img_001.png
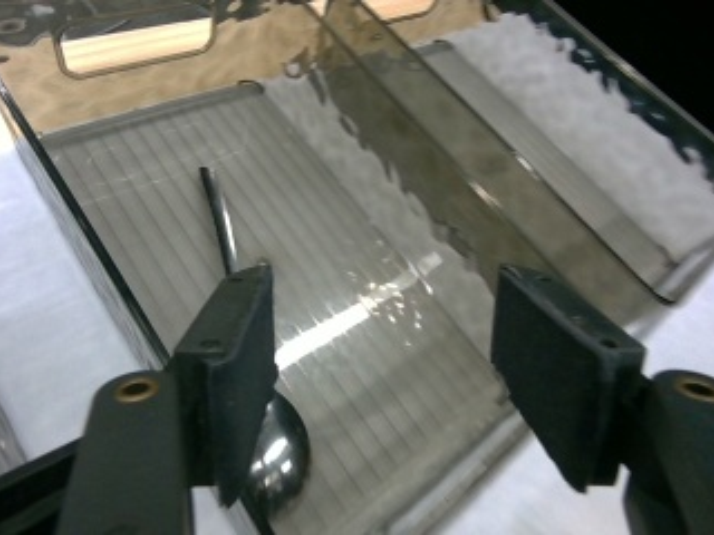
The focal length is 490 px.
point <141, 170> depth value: 10.2 inches
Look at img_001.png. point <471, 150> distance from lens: 10.1 inches
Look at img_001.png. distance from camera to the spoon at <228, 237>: 9.9 inches
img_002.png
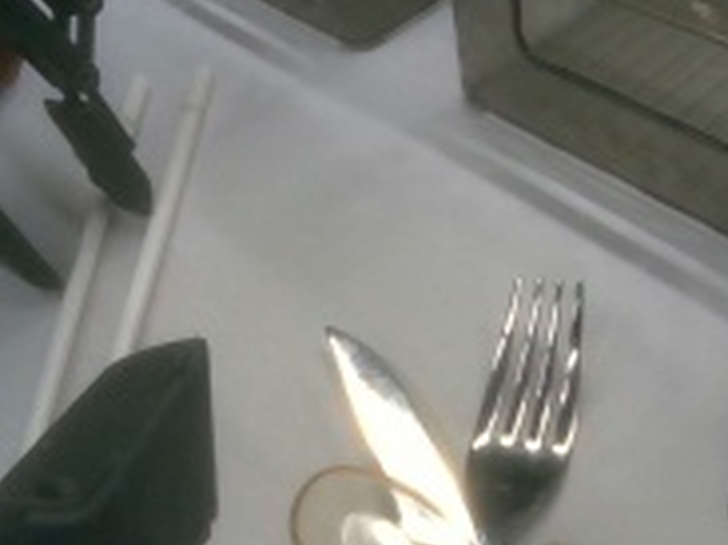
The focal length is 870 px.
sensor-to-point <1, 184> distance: 12.9 inches
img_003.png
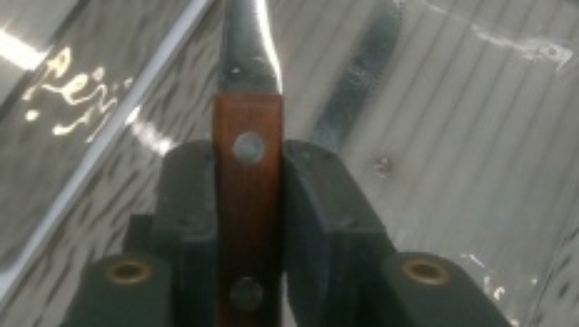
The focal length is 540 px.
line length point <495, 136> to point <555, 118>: 1.1 inches
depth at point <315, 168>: 3.3 inches
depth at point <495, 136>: 9.7 inches
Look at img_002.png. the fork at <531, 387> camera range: 8.6 inches
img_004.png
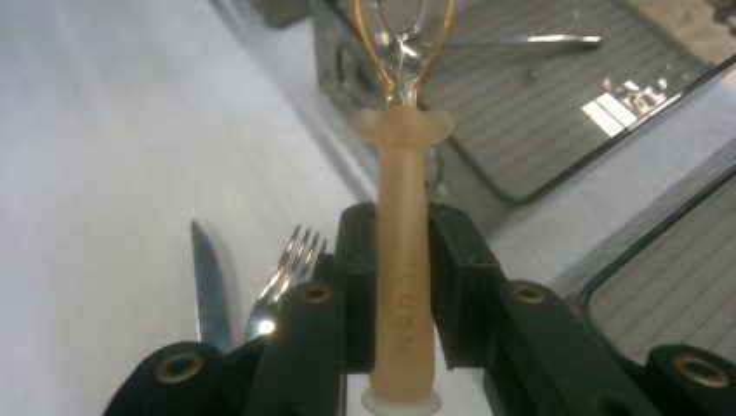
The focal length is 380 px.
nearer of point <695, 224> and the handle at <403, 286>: the handle at <403, 286>
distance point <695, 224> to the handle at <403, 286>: 9.2 inches
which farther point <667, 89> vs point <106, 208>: point <667, 89>
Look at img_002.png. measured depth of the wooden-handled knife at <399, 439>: 8.4 inches
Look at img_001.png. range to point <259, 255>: 10.0 inches
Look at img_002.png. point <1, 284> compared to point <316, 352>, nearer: point <316, 352>
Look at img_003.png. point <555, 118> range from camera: 9.9 inches
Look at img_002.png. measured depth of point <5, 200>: 12.5 inches
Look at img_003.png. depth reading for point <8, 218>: 7.3 inches
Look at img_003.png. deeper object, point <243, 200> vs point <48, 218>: point <48, 218>
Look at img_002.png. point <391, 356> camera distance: 9.4 inches
